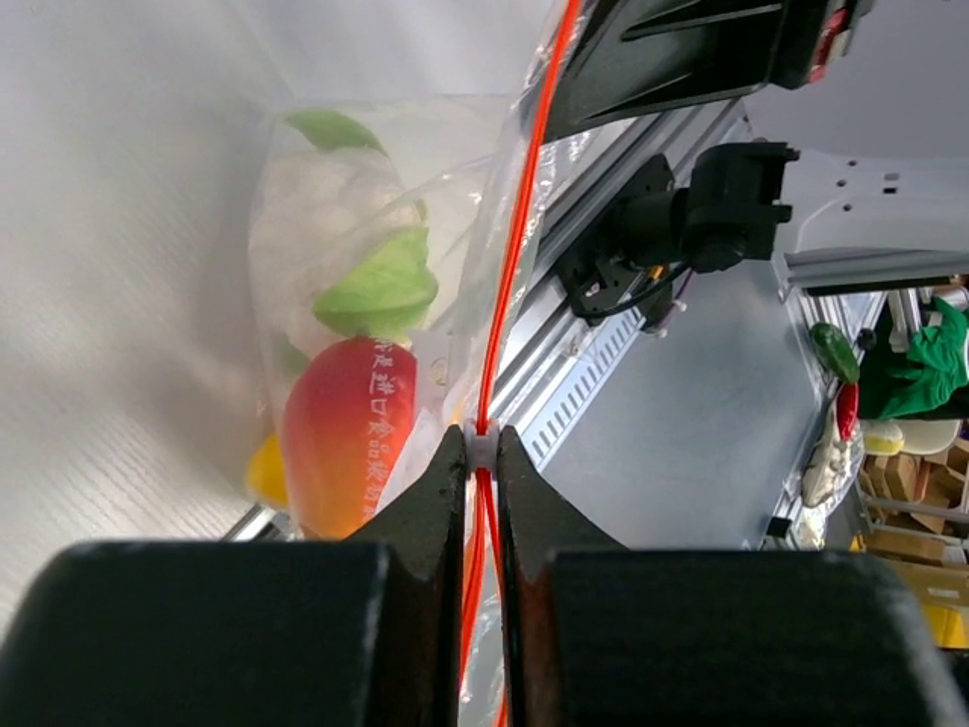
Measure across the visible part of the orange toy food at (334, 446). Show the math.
True size ≈ 8.1 cm
Edges: (300, 523), (382, 342)
Size in the image = √((382 - 300)² + (523 - 342)²) = 199 px
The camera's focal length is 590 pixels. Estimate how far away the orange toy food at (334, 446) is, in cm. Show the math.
Depth = focal length · true size / size in the image = 590 · 8.1 / 199 = 24.0 cm
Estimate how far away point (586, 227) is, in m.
0.514
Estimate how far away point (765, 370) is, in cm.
76.3
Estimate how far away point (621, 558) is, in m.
0.033
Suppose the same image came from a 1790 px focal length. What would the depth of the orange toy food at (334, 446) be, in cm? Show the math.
Depth = focal length · true size / size in the image = 1790 · 8.1 / 199 = 72.9 cm
